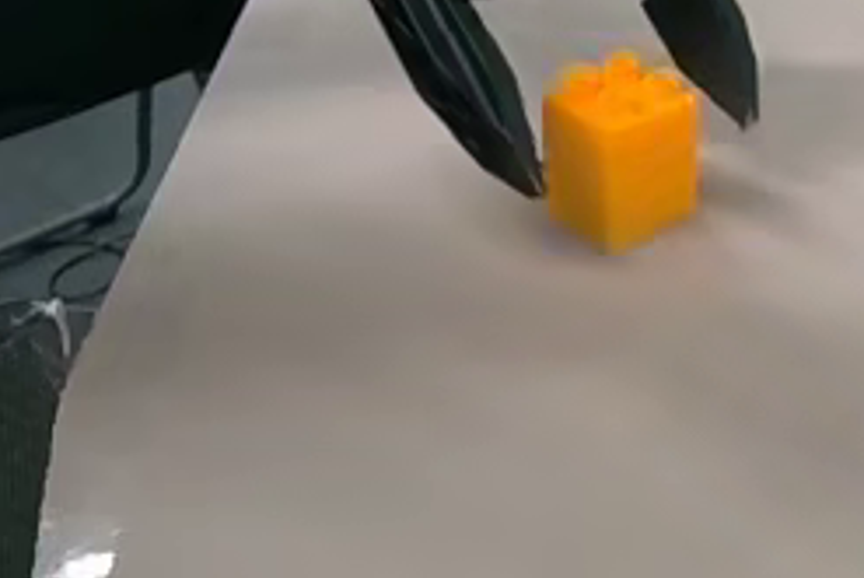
check: width of the yellow-orange cube < 2 cm?
(a) No
(b) Yes

a

What's the camera depth reading for the yellow-orange cube?
(a) 56.4 cm
(b) 20.7 cm
(c) 93.0 cm
(d) 34.2 cm

d

